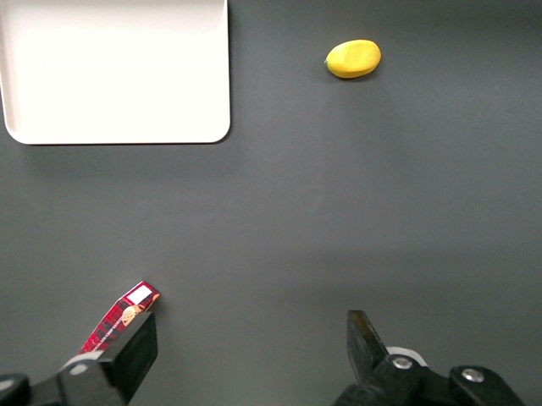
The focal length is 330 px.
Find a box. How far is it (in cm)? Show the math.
Location: (121, 312)
Opposite edges: (80, 353), (151, 286)
Apparent span = √((151 - 80)² + (353 - 286)²) = 98 px
Real span ≈ 16.2 cm
Depth = focal length · real span / apparent span = 330 · 16.2 / 98 = 54.6 cm
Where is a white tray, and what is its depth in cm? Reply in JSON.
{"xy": [118, 77], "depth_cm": 54.5}
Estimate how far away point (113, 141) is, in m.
0.56
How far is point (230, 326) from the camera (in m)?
0.61
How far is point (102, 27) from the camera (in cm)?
53.6
